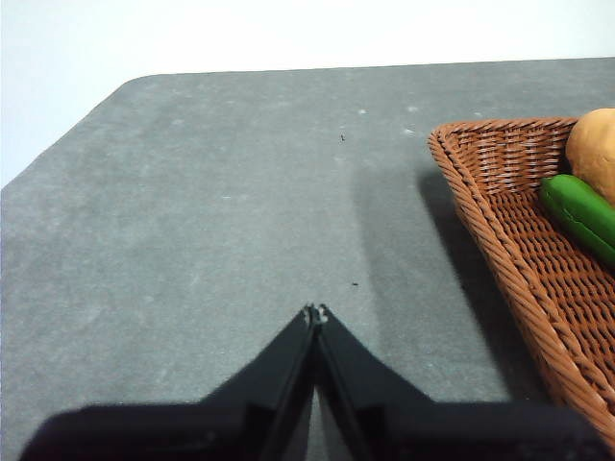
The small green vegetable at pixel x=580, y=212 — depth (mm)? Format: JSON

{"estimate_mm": 298}

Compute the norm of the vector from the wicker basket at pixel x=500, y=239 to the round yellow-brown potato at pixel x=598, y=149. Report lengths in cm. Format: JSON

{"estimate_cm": 14}

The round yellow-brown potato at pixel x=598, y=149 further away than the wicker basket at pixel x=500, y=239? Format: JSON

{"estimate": true}

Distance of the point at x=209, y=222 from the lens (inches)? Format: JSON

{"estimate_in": 15}

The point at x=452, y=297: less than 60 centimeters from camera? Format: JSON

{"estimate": true}

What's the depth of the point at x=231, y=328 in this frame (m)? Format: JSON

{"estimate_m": 0.27}

